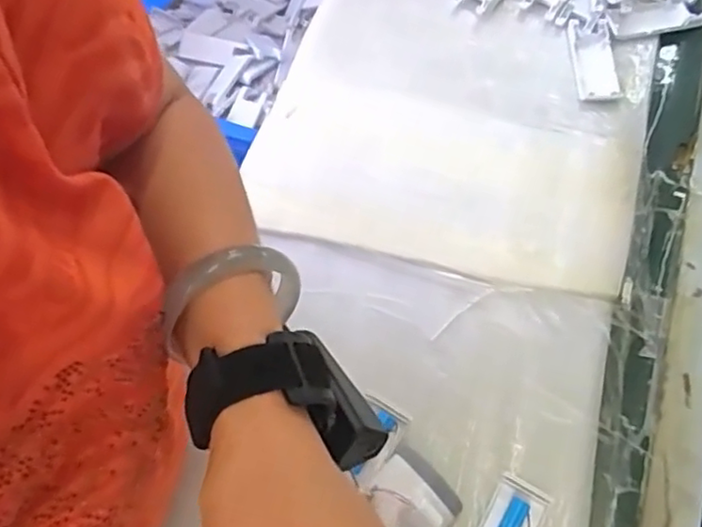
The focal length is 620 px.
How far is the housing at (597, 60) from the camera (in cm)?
63.2
